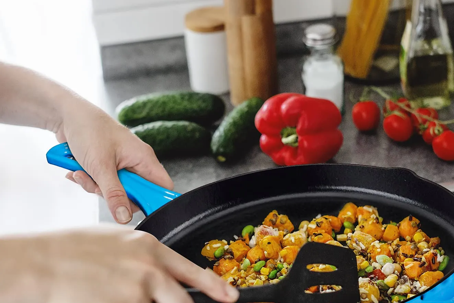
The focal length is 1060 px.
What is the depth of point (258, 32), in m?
1.372
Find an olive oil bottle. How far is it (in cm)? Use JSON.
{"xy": [428, 35], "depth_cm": 132.0}
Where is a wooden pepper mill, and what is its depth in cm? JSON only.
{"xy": [250, 35], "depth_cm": 137.3}
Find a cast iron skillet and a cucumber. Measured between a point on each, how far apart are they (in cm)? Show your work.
Cast iron skillet: at (306, 205), depth ≈ 117.8 cm
Cucumber: at (171, 108), depth ≈ 136.3 cm
Offset in the image plane ≈ 20.5 cm
Depth offset = 136.3 − 117.8 = 18.5 cm
Total distance = √(offset in the image plane² + depth offset²) = √(20.5² + 18.5²) = 27.6 cm
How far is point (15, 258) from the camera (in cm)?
85.5
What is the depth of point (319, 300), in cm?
96.1
